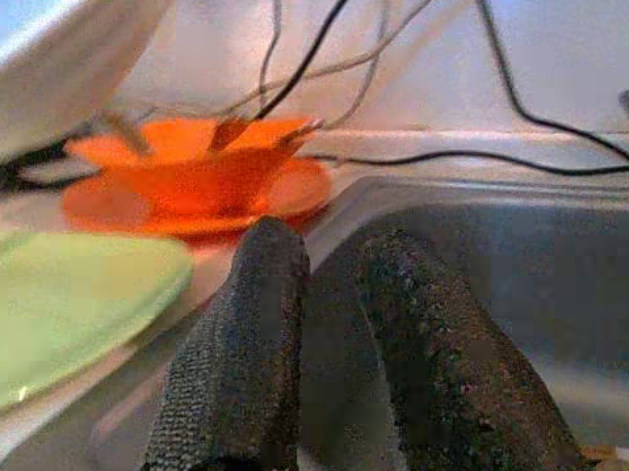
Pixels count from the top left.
Input: Does point (539, 130) appear deeper in the image than point (234, 32)?
A: No
B: Yes
Output: A
Input: Could you tell me how far apart point (223, 368) and point (38, 74) really are?
A: 1.7 inches
B: 3.6 inches
Output: B
Input: Please determine how far apart point (581, 285) and point (430, 421) are.
A: 9.4 inches
B: 16.8 inches
Output: B
Input: Looking at this photo, is point (430, 421) or point (273, 238) farther from where the picture was taken?
A: point (273, 238)
B: point (430, 421)
Output: A
Input: How far from the camera would you say point (223, 368) is?
A: 5.1 inches
B: 22.0 inches
C: 2.5 inches
D: 10.6 inches
Output: C
Input: Camera-to-point (38, 74) range?
A: 1.0 inches
B: 0.5 inches
C: 2.1 inches
D: 4.5 inches
Output: D
Input: Point (581, 285) is how far from the camera?
A: 17.3 inches
B: 37.4 inches
Output: A
